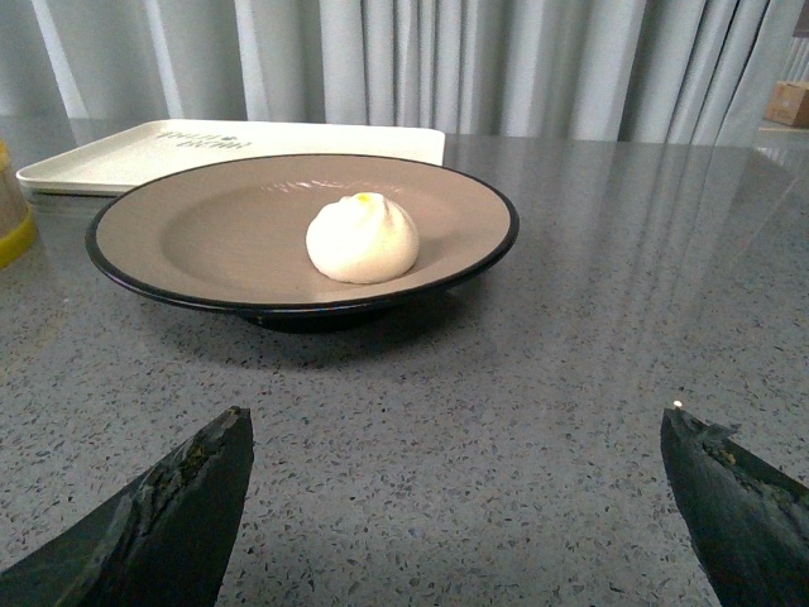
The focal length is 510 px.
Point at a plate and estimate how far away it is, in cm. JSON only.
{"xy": [209, 237], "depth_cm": 29.5}
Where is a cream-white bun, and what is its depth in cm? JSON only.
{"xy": [360, 237], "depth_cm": 24.6}
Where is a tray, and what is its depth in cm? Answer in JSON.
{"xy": [110, 165], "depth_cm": 53.1}
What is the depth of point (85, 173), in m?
0.499
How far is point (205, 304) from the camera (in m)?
0.190
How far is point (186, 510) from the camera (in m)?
0.074
